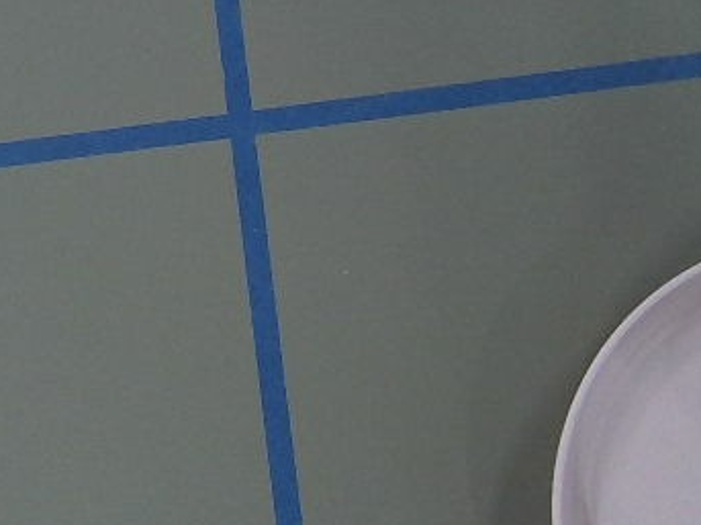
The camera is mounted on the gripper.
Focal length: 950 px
The plate located at (x=695, y=489) is at a depth of 14.5 inches.
Straight-line distance, the plate located at (x=695, y=489) to point (x=131, y=54): 10.9 inches.
Along the camera's viewing axis, point (x=438, y=184) is 14.9 inches out.
The z-distance from the camera to point (x=597, y=348) is 14.8 inches.
The range from the camera to point (x=370, y=470) is 14.5 inches.
Measured from the camera, point (x=603, y=180) is 15.0 inches away.
From the viewpoint of this photo, point (x=131, y=54) is 14.9 inches away.
